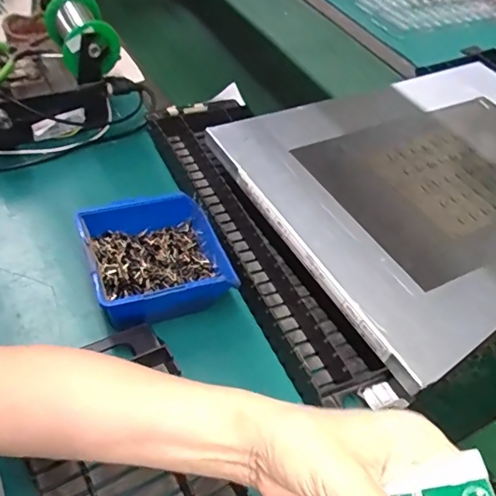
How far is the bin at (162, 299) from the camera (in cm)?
45.7
